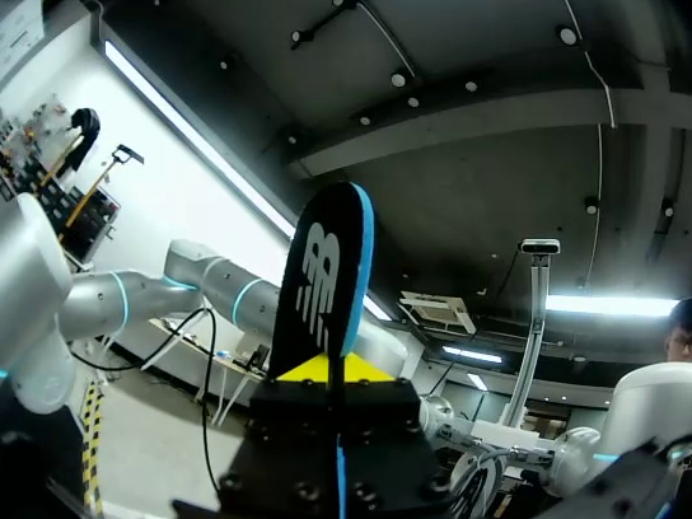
1. Does the surface at <378, 313> fall at a range of less than 10 m from the camera? Reply YES or NO.
YES
2. how far apart the surface at <378, 313> and the surface at <471, 155>
Report lengths in meters.
3.20 m
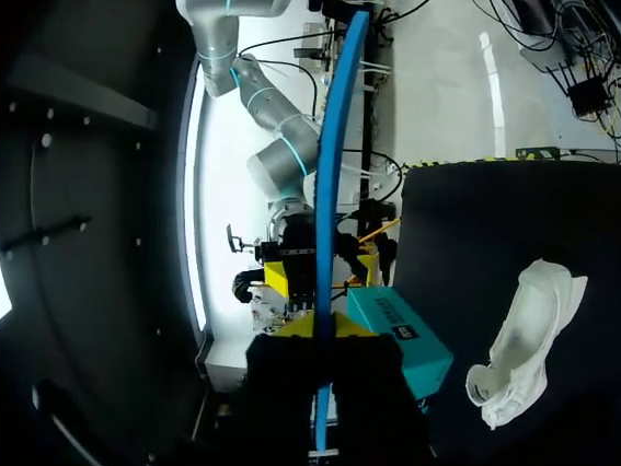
3. Does the surface at <153, 191> fall at a range of less than 1 m from the camera? Reply YES or NO.
NO
4. how far apart the surface at <387, 94> and the surface at <369, 134>
Report lengths in meters.
0.72 m
